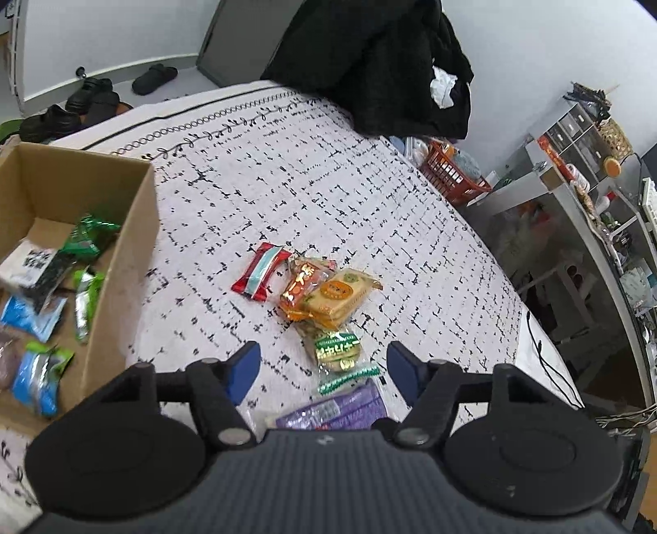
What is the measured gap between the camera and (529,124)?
2.255 feet

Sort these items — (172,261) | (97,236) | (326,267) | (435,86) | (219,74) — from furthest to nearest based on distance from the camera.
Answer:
(219,74) → (435,86) → (326,267) → (172,261) → (97,236)

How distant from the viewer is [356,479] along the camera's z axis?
48mm

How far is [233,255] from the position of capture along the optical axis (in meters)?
0.298

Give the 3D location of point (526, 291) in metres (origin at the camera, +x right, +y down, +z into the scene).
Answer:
(0.701, 0.061, 0.896)

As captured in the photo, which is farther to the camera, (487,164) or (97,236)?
(487,164)

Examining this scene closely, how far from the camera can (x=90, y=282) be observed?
18.9 cm

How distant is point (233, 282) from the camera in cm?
28.5

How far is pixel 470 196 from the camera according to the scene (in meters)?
0.615

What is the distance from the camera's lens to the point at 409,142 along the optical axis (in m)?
0.615

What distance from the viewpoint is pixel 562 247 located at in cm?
71.9

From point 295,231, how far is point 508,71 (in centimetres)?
85.6

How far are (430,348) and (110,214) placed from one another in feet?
1.228

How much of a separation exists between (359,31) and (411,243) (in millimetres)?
379

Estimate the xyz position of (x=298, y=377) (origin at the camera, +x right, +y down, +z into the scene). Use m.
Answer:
(-0.024, 0.093, 0.265)

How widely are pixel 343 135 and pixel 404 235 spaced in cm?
21.5

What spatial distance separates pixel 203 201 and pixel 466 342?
380mm

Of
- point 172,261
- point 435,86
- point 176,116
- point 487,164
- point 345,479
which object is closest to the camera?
point 345,479

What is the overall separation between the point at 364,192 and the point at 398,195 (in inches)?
3.11

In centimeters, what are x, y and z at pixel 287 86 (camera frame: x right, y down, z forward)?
(-7.1, -36.0, 50.5)

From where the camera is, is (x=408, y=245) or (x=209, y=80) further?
(x=209, y=80)

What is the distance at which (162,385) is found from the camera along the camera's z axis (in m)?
0.082

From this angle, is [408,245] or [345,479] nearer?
[345,479]
